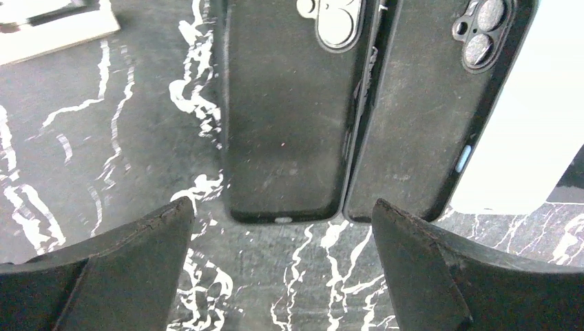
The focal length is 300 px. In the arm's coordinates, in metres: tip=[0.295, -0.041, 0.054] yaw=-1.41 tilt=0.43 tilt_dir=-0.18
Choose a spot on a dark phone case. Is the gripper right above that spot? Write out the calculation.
Dark phone case: pixel (434, 98)
Where the gripper would land: (273, 168)
Error right in the picture ~ 0.097 m
Error up in the picture ~ 0.041 m
Picture right, in the arm's axes = (cos(yaw), sin(yaw)) = (cos(-1.41), sin(-1.41)) = (0.160, -0.987)
Picture up, in the arm's axes = (-sin(yaw), cos(yaw)) = (0.987, 0.160)
Move = error right * picture right + error up * picture up = 0.097 * (0.160, -0.987) + 0.041 * (0.987, 0.160) = (0.056, -0.089) m
New position = tip + move = (0.295, -0.041) + (0.056, -0.089) = (0.351, -0.130) m
Distance to move = sqrt(0.056**2 + (-0.089)**2) = 0.105 m
Lined up (within 0.02 m)? 0.105 >= 0.02, so no
